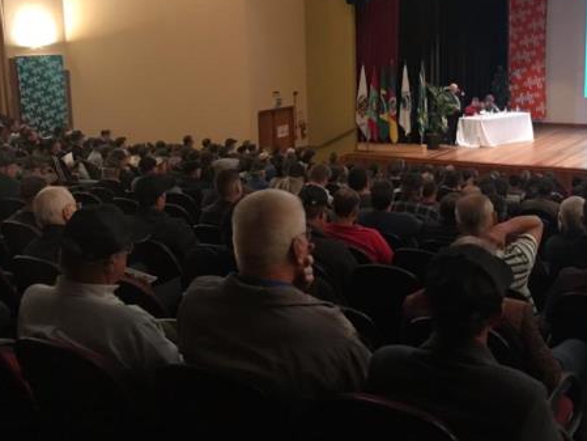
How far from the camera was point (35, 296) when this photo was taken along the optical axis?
2556 millimetres

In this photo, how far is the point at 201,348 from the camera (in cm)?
226

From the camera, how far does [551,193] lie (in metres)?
7.39

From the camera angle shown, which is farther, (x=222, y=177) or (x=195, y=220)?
(x=195, y=220)

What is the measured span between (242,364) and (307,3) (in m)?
14.4

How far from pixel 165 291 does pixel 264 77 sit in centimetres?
1101

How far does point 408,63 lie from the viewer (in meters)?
15.9

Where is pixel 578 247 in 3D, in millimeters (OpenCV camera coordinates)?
(1564, 150, 4365)

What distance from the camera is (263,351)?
7.03 ft

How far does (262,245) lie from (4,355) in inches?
36.6

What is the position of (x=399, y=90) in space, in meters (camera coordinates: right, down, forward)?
(2.10, -2.56, 15.68)

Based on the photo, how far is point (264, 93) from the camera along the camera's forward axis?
578 inches

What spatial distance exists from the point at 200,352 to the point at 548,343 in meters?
1.84

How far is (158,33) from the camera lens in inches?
556

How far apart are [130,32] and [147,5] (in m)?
0.55

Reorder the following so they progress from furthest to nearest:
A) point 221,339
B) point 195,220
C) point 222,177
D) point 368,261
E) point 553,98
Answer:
point 553,98 > point 195,220 > point 222,177 > point 368,261 > point 221,339

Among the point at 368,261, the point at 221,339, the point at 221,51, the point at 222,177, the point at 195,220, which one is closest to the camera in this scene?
the point at 221,339

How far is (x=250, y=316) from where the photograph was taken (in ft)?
7.16

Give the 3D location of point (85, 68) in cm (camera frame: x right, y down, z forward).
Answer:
(-369, -270, 1422)

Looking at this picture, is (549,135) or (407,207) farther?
(549,135)

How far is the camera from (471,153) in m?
13.8

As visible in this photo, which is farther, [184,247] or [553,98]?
[553,98]

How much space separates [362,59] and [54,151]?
8277 millimetres
